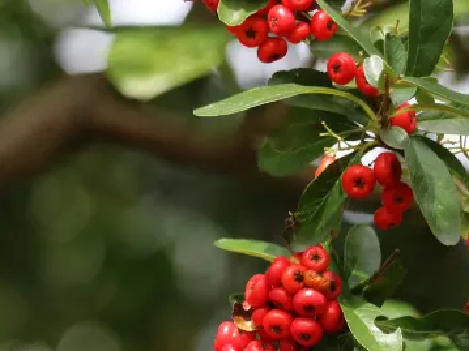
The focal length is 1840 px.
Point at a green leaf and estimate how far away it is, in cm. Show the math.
Pixel: (273, 97)
Edges: (195, 110), (366, 103)
Size in pixels = sqrt((366 - 195)^2 + (110 - 103)^2) = 171 px
Actual size ≈ 3.8 cm
Depth = focal length * actual size / size in pixels = 1840 * 3.8 / 171 = 40.9 cm
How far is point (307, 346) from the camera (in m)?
0.426
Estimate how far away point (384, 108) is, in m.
0.419
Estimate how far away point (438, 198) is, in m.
0.411
